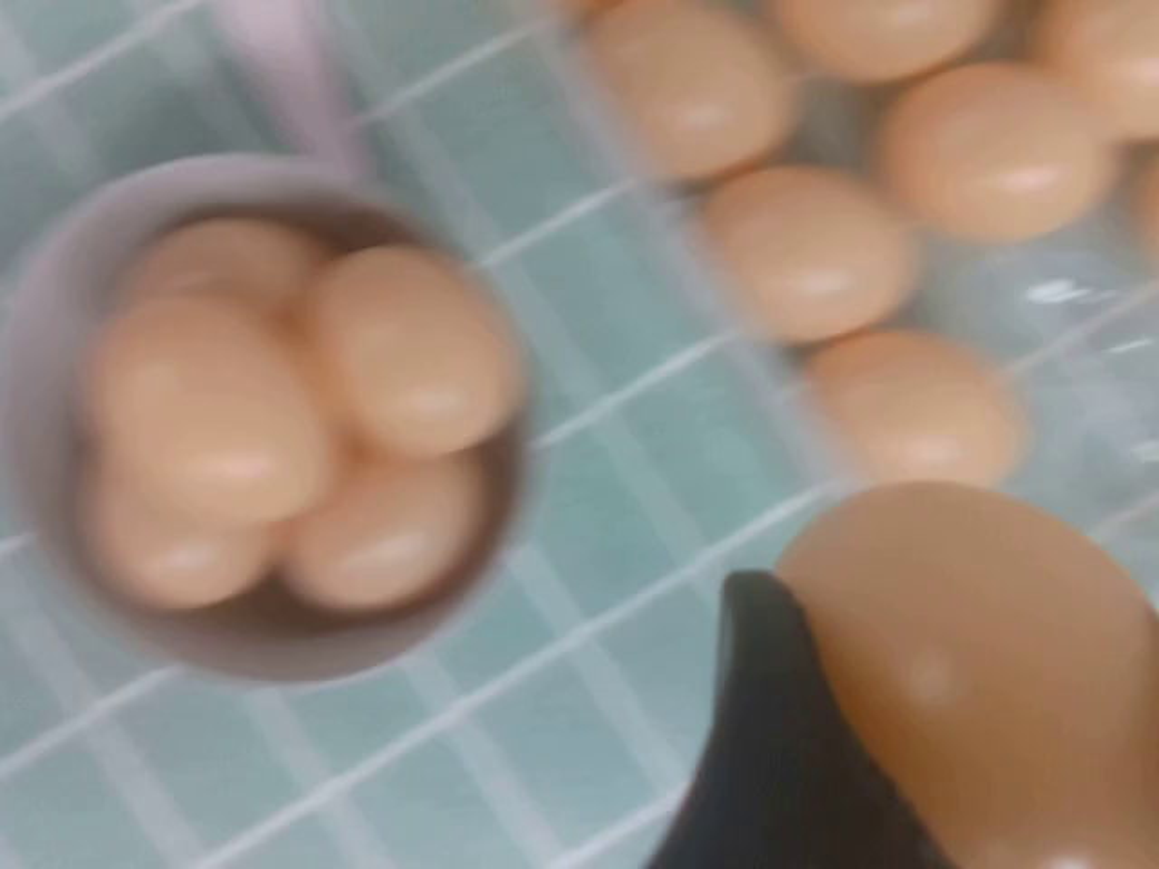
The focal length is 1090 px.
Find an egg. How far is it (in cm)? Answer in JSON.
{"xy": [819, 257], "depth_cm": 25.0}
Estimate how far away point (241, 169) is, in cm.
24.5
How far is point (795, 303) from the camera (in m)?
0.254
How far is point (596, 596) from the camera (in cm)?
28.5
